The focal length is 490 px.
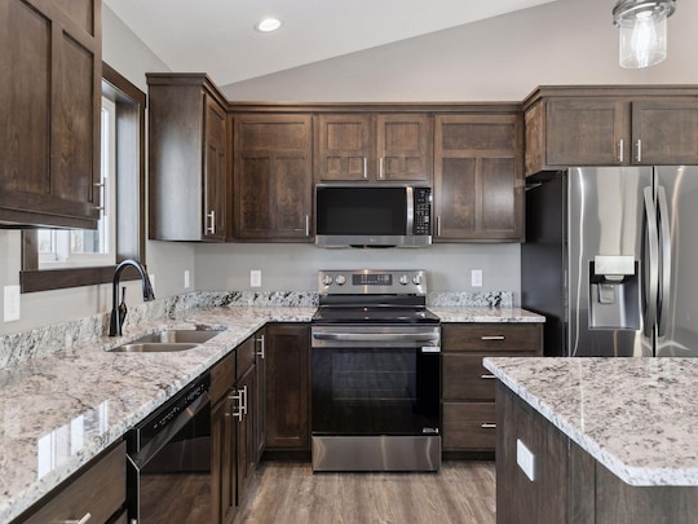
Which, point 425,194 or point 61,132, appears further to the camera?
point 425,194

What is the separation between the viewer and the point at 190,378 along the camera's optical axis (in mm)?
1510

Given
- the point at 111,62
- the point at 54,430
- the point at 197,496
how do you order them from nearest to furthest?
the point at 54,430, the point at 197,496, the point at 111,62

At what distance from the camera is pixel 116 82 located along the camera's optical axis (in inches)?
94.6

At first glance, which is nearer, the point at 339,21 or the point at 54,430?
the point at 54,430

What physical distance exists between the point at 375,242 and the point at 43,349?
6.60 ft

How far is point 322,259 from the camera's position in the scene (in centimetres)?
363

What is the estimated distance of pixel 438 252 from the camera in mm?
3620

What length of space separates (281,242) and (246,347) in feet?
3.45

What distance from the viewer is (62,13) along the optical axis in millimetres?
1379

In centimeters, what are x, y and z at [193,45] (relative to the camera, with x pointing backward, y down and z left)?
(-290, -128, 92)

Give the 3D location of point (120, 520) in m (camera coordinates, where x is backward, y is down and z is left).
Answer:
(-1.11, 0.59, 0.52)

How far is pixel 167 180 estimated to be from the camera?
9.21ft

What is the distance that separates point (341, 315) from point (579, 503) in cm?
211

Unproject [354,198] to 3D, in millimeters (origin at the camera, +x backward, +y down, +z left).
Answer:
(-3260, -418, -38)

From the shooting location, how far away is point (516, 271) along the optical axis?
3623 mm

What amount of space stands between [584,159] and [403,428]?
1.96 m

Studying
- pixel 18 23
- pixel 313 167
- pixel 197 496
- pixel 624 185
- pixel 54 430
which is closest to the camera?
pixel 54 430

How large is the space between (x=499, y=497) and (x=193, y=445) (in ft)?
3.34

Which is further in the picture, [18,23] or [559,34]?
[559,34]

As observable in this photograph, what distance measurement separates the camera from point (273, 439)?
298 centimetres

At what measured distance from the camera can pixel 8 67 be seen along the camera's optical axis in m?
1.15

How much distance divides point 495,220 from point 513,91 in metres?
1.04
